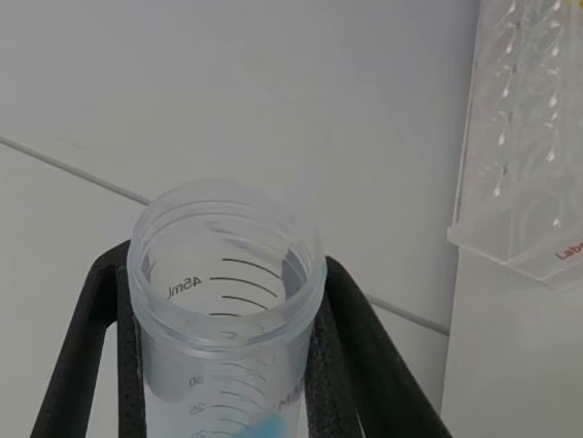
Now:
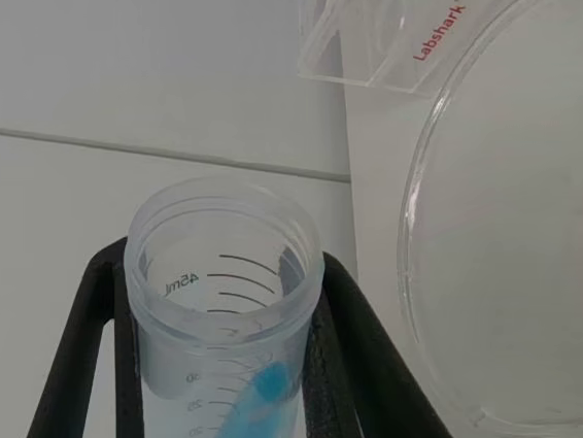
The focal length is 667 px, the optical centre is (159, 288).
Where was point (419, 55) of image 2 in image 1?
[561, 253]
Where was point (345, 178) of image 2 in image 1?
[444, 330]
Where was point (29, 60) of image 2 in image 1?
[191, 147]
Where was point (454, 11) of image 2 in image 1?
out of view
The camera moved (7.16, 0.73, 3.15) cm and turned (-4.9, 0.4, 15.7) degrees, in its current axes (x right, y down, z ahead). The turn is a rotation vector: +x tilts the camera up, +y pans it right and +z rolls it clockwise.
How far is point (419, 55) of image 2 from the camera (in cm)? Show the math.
Same point in image 1: (561, 253)
Lens distortion: small
With the camera's turn undone = (561, 253) rotated by (4.9, -0.4, -15.7) degrees = (528, 88)
Disparity in x = 528 − 419 = 109 px
Pixels from centre = 528 − 159 = 369 px
Depth = (focal length × move right − pixels from centre × move ahead) / disparity = (667 × 7.16 − 369 × 3.15) / 109 = (4775.72 − 1162.35) / 109 = 3613.37 / 109 = 33.2 cm
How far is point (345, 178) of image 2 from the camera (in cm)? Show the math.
Same point in image 1: (444, 330)
Lens distortion: small
With the camera's turn undone = (444, 330) rotated by (4.9, -0.4, -15.7) degrees = (432, 196)
Disparity in x = 432 − 345 = 87 px
Pixels from centre = 432 − 159 = 273 px
Depth = (focal length × move right − pixels from centre × move ahead) / disparity = (667 × 7.16 − 273 × 3.15) / 87 = (4775.72 − 859.95) / 87 = 3915.77 / 87 = 45.0 cm
